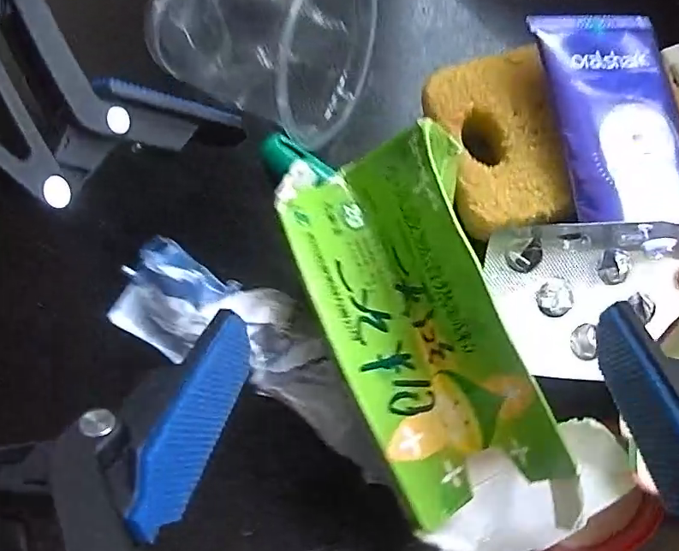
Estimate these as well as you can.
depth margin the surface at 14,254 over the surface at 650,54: 3.2 centimeters
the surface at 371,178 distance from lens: 13.4 centimeters
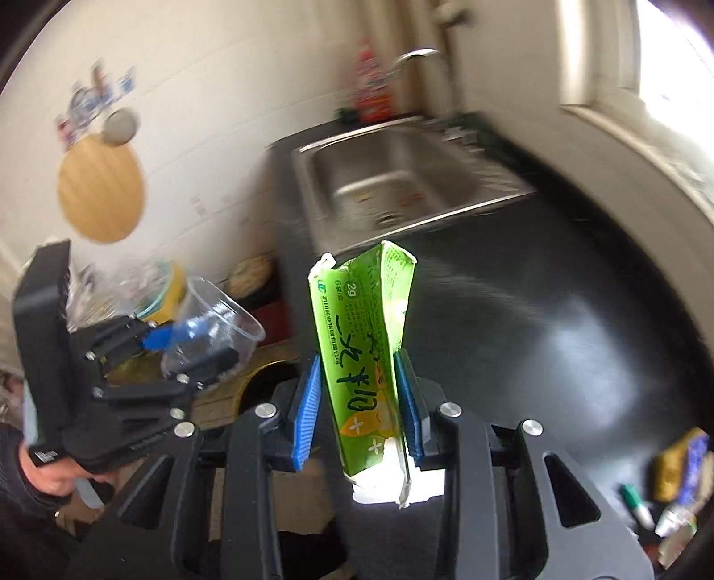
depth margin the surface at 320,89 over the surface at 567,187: 37.1 centimeters
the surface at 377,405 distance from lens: 10.8 centimeters
